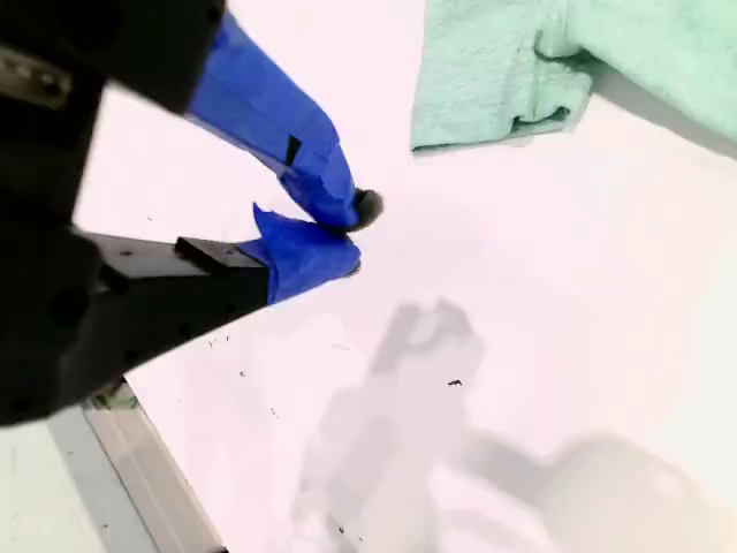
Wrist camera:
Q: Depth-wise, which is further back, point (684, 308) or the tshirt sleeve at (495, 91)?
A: The tshirt sleeve at (495, 91) is further.
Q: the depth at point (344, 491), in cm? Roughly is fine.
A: I'd say 16 cm.
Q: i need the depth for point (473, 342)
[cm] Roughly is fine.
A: 13 cm, roughly.
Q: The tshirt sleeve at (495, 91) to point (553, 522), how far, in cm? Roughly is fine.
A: It comes to 12 cm.
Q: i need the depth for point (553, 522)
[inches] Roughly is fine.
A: It's about 5 in away.
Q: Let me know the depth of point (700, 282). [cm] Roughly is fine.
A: Its depth is about 11 cm.
